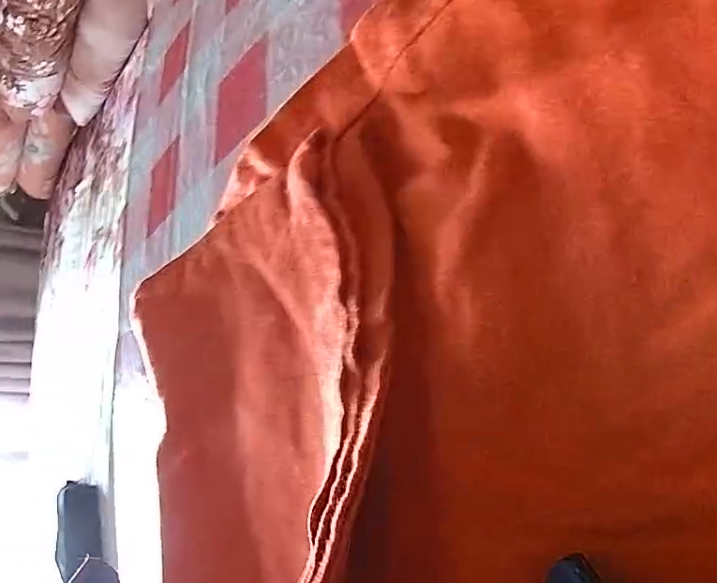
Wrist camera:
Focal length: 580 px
What's the additional depth of the surface at (374, 548) compared with the surface at (563, 322)? Reply in plain English.
=> My estimate is 0.031 metres.
What distance separates the surface at (649, 377) from the camera? Reply in plain English.
=> The depth is 0.105 metres.
Is the camera more than 1 metre away from the surface at (15, 451)? (Y/N)
=> Y.
the depth at the surface at (19, 464)? Reply in plain English.
=> The depth is 2.277 metres.
What is the distance between the camera and the surface at (198, 533)? Reply in plain English.
=> 0.232 metres, roughly.
